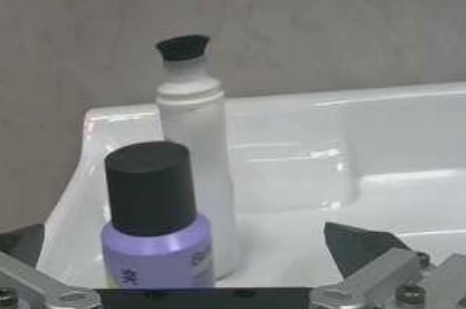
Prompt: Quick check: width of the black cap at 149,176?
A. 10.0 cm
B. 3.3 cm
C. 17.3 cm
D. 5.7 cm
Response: B

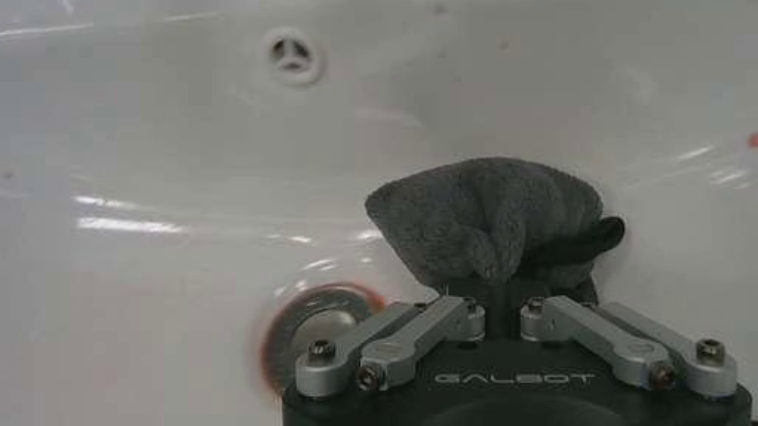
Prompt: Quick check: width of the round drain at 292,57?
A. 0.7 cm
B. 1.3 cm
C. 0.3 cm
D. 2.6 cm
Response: D

